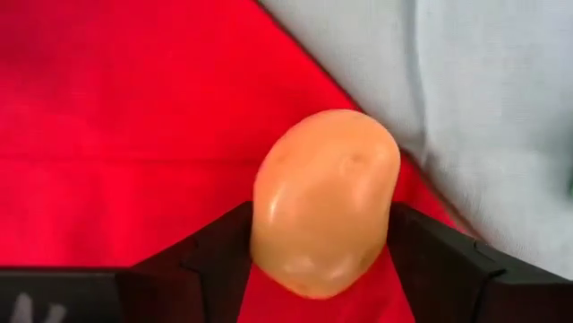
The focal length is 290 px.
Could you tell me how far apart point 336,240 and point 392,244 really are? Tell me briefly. distance from point 336,240 to point 392,244 is roughly 2.0 cm
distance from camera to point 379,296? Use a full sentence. The distance between the camera and point 379,296 comes out to 10.3 cm.
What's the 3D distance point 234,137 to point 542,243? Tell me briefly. The Euclidean distance from point 234,137 to point 542,243 measures 11.2 cm.
